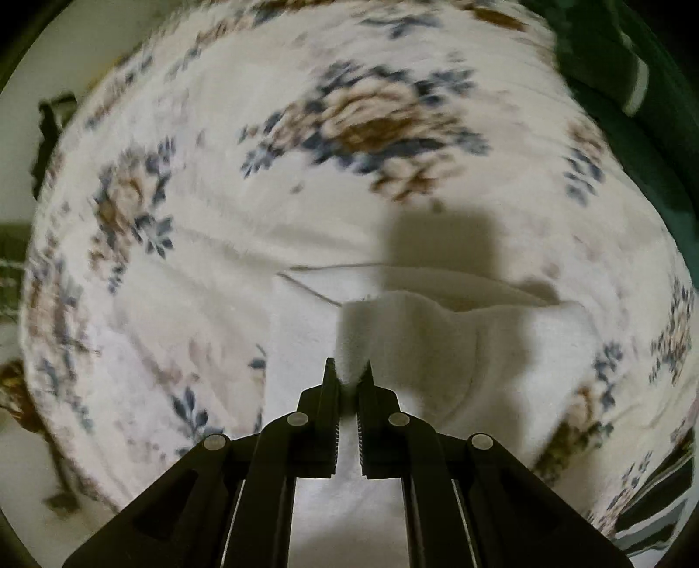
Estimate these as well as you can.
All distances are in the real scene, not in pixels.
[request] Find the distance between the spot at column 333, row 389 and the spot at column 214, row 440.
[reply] That's roughly 4.8 centimetres.
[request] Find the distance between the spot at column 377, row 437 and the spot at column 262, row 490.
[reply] That's roughly 3.9 centimetres.
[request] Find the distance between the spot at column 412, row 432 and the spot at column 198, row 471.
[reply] That's roughly 6.0 centimetres.
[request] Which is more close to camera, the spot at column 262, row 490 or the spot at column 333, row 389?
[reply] The spot at column 262, row 490 is closer.
